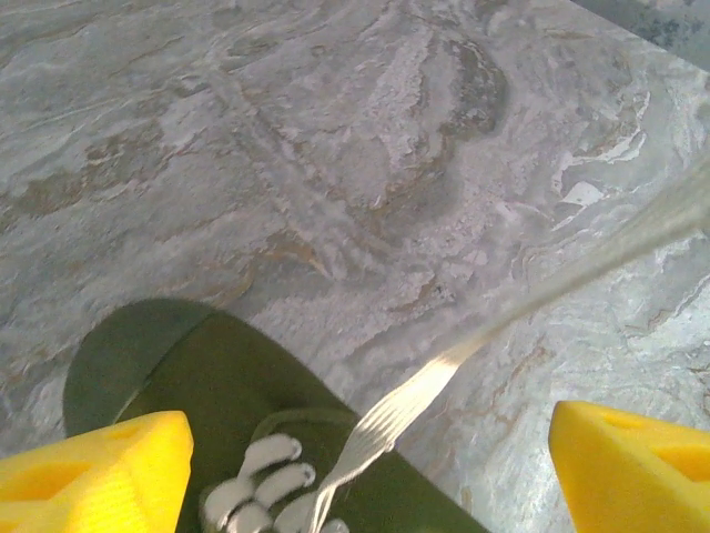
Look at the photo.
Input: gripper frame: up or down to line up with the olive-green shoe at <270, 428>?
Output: down
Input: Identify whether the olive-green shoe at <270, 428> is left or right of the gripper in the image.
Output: left
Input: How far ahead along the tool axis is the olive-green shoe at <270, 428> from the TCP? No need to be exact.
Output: 6 centimeters
